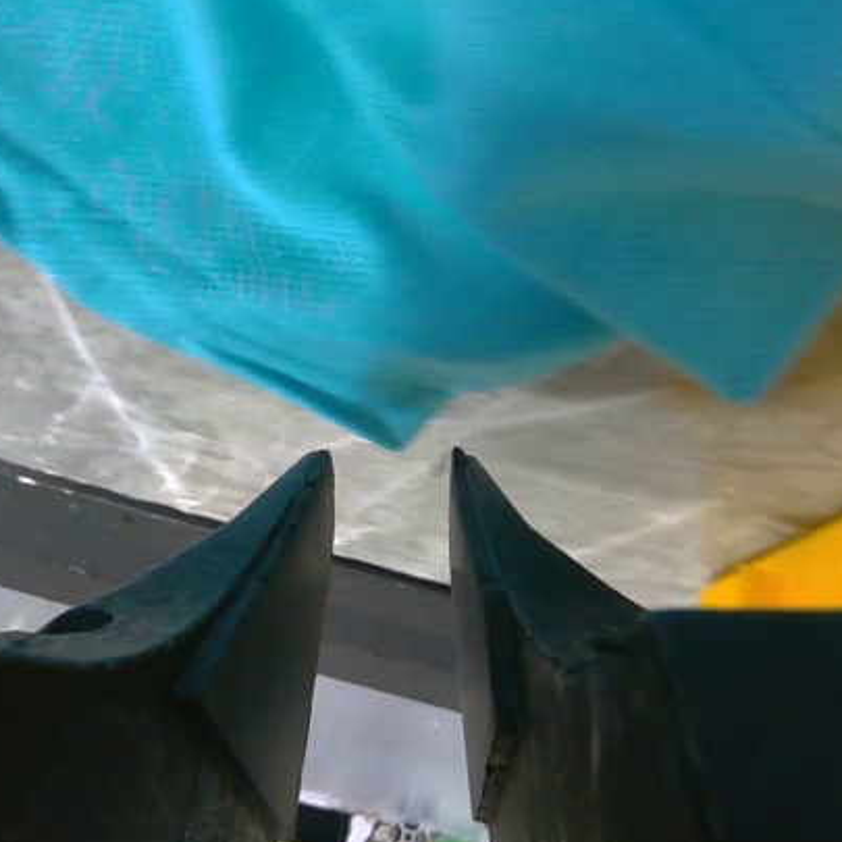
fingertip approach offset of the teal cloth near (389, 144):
0.9 centimetres
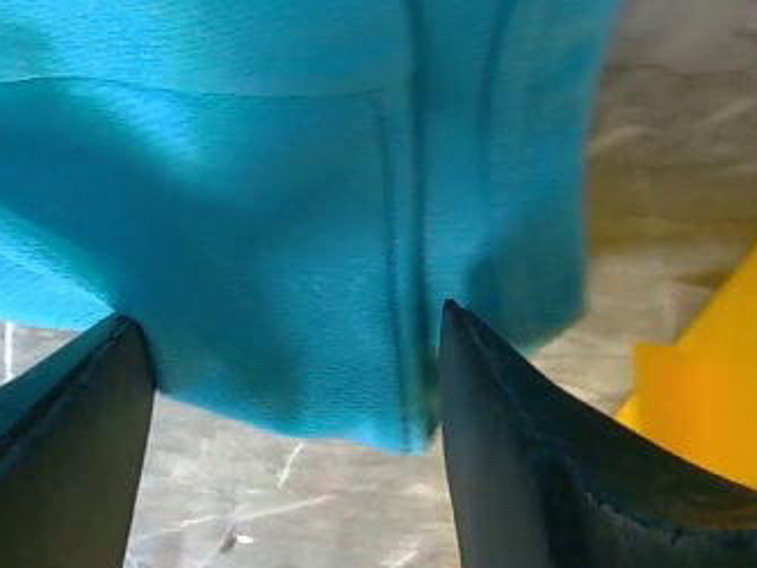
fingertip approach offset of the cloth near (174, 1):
1.6 centimetres
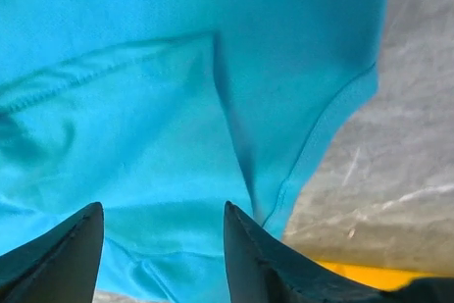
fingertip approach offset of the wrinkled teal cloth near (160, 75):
7.8 centimetres
